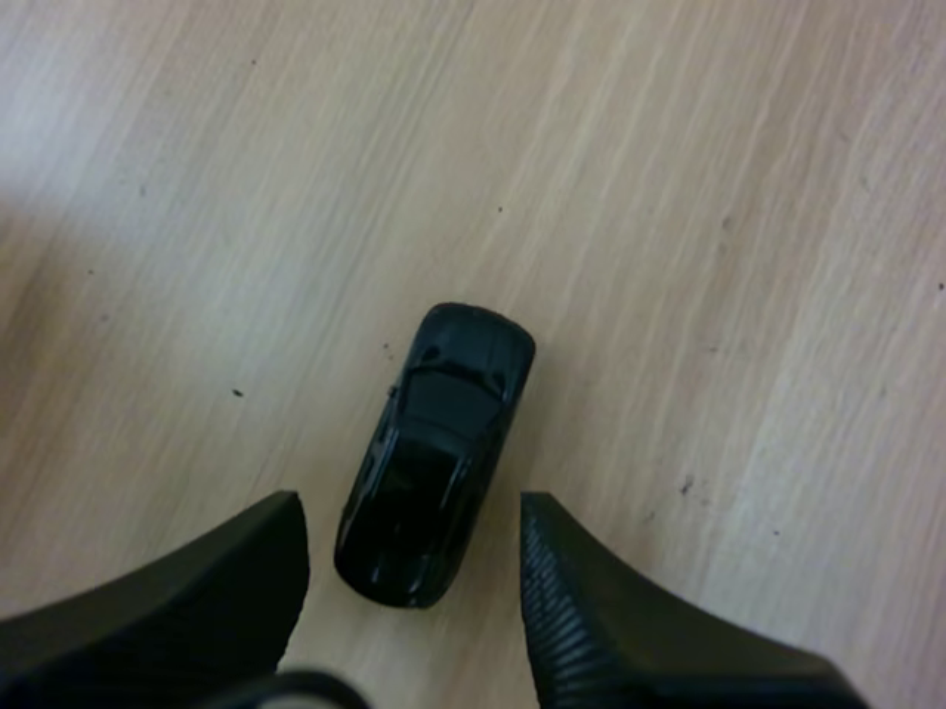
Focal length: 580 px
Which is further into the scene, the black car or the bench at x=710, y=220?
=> The bench.
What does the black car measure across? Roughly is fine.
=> Roughly 27 mm.
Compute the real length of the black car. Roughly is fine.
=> Roughly 67 mm.
